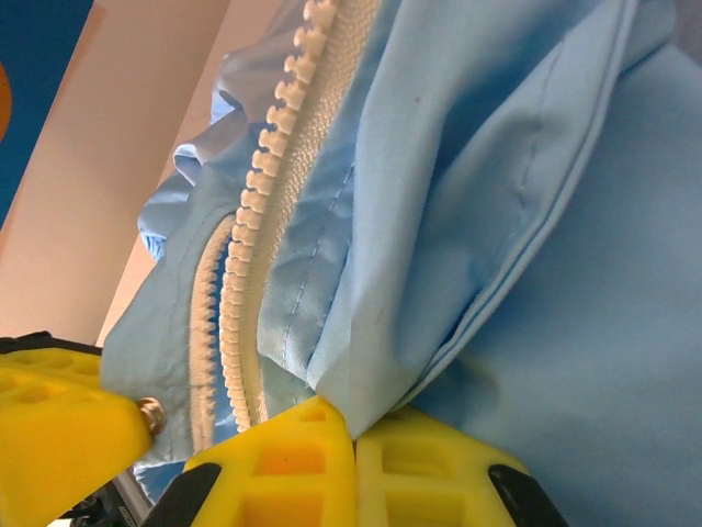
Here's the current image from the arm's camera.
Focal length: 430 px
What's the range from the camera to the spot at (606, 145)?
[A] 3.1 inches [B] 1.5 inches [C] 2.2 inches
A
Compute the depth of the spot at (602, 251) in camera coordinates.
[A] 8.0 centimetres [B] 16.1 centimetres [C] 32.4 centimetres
A
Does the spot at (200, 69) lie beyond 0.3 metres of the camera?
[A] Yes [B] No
A
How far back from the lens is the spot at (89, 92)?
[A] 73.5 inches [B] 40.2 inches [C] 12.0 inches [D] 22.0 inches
D
